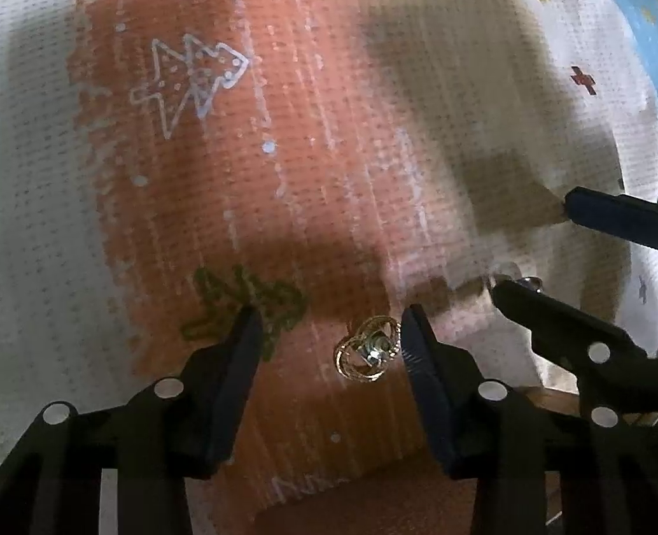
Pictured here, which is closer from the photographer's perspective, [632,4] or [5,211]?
[5,211]

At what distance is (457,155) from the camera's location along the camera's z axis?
138 millimetres

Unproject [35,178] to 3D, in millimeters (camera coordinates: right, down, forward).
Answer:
(-99, -27, 102)

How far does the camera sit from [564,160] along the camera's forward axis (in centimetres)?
15.1

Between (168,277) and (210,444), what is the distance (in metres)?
0.06

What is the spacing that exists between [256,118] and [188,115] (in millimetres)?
23

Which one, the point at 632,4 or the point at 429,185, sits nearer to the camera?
the point at 429,185

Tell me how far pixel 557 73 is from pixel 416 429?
0.18 metres

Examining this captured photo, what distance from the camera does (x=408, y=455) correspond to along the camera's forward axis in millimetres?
141

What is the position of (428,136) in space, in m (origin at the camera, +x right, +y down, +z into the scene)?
(0.037, -0.047, 0.135)

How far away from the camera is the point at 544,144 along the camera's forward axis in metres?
0.15

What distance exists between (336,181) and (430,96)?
51 mm

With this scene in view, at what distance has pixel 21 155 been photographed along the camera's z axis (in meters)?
0.10

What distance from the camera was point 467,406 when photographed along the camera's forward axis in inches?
3.00

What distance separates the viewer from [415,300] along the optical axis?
5.41 inches

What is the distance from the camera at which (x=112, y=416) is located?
0.07 meters

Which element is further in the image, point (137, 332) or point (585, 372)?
point (137, 332)

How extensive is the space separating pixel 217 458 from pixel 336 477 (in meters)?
0.08

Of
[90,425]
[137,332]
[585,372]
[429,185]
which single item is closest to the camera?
[90,425]

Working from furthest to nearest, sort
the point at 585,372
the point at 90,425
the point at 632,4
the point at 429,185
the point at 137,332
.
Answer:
the point at 632,4 → the point at 429,185 → the point at 137,332 → the point at 585,372 → the point at 90,425

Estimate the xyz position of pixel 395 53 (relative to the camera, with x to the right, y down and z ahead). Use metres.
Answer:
(0.025, -0.080, 0.130)

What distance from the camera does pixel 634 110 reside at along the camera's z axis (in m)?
0.16

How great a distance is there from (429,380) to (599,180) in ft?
0.47
